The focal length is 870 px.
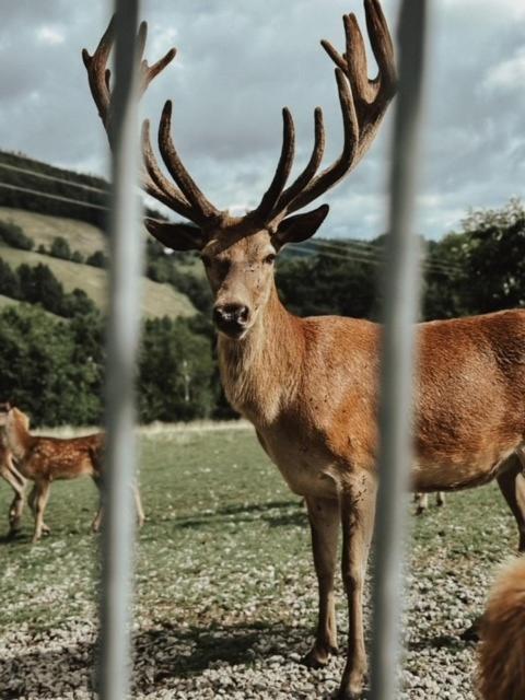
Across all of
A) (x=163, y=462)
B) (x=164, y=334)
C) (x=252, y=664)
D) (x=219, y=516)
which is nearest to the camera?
(x=252, y=664)

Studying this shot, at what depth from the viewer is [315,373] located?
219 inches

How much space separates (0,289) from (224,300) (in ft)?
209

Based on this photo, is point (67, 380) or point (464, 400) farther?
point (67, 380)

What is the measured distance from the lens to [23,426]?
581 inches

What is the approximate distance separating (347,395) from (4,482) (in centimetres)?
1723

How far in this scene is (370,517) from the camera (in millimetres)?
5293

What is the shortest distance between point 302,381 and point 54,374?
45922mm

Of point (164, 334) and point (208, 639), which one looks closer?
point (208, 639)

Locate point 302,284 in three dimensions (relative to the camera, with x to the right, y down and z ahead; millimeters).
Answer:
(2777, -4527, 60719)

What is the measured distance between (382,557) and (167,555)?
29.0 feet

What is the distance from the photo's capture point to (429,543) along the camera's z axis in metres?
8.77

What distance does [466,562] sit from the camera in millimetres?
7875

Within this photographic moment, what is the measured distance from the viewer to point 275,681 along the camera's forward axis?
17.5 feet

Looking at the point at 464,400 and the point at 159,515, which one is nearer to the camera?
the point at 464,400

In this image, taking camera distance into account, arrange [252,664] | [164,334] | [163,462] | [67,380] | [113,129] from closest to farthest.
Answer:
[113,129], [252,664], [163,462], [67,380], [164,334]

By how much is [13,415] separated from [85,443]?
5.68 ft

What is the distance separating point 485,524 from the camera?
9.65 metres

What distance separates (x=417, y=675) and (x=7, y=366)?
154 feet

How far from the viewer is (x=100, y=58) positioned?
5.98m

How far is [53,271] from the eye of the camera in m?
72.9

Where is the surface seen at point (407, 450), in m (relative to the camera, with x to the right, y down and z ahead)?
(0.20, 0.14, 1.21)

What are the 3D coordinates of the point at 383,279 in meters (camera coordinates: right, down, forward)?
(0.16, -0.10, 1.18)
